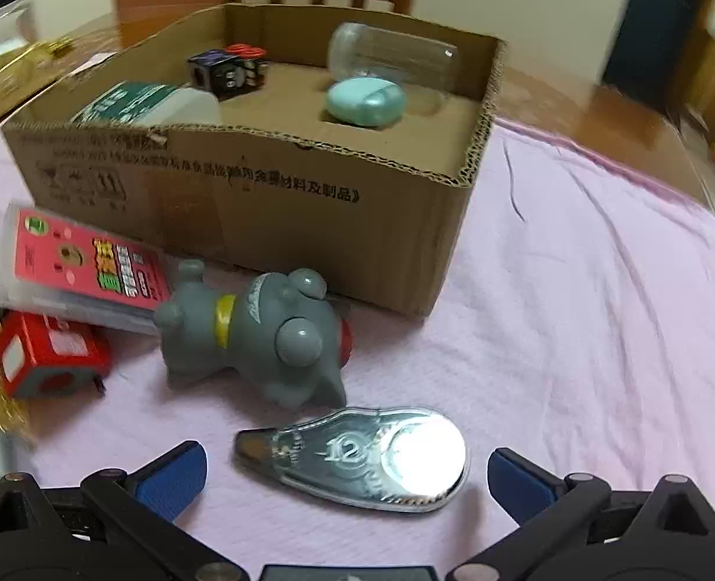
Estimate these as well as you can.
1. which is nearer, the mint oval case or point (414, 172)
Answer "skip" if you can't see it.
point (414, 172)
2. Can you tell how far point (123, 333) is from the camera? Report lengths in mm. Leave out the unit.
183
